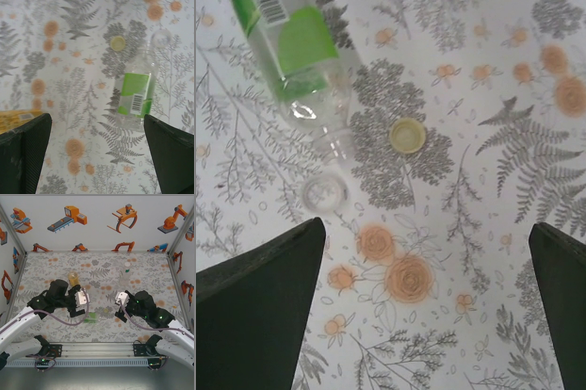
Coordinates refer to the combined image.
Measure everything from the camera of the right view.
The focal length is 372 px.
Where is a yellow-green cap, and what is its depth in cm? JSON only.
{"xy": [407, 134], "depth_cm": 32.4}
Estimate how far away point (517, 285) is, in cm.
33.3
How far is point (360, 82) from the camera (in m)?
0.320
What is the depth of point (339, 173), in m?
0.307
